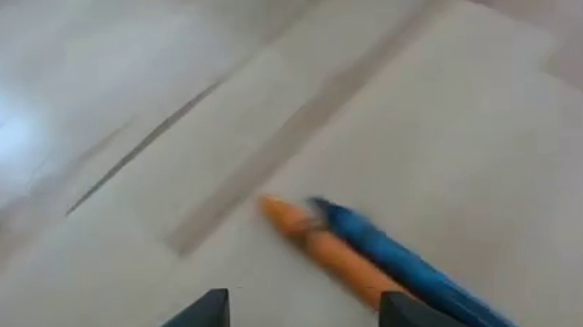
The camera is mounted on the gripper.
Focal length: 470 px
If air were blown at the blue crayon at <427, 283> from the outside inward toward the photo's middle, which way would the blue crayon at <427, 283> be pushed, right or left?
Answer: left
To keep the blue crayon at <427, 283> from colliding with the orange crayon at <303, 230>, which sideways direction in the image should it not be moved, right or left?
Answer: left
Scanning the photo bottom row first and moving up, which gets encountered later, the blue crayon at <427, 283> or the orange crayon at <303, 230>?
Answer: the orange crayon
